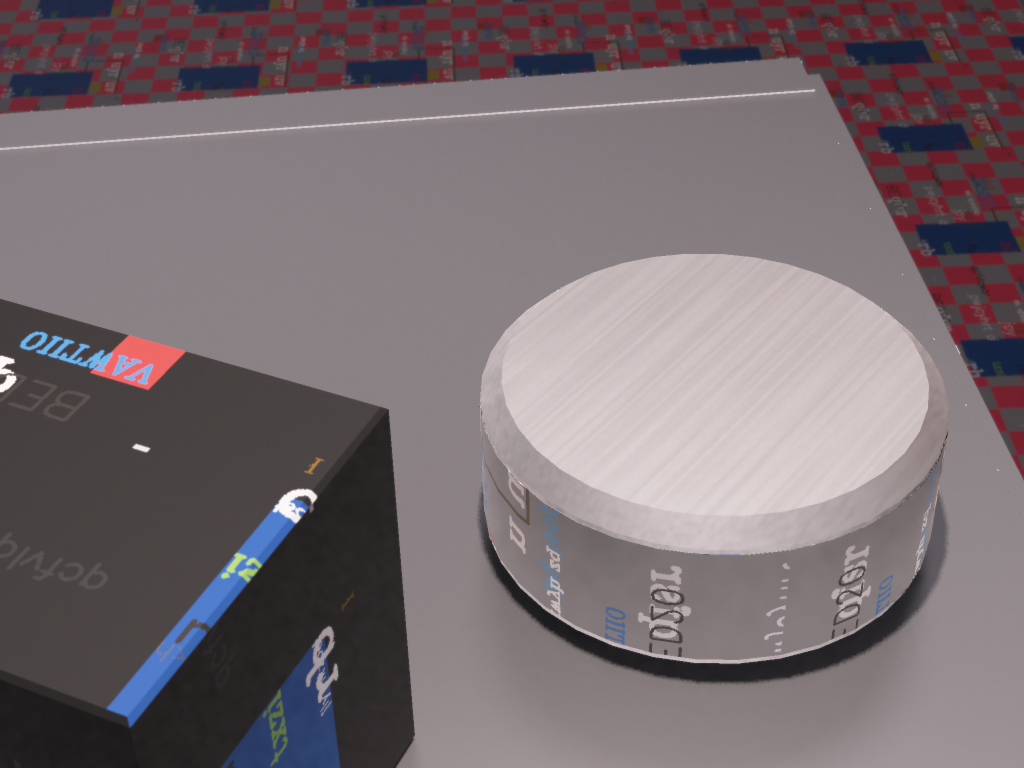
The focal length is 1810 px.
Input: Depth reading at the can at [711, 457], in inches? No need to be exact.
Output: 12 inches.
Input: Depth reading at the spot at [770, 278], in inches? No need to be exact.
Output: 14 inches.
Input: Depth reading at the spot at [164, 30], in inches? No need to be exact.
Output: 119 inches.
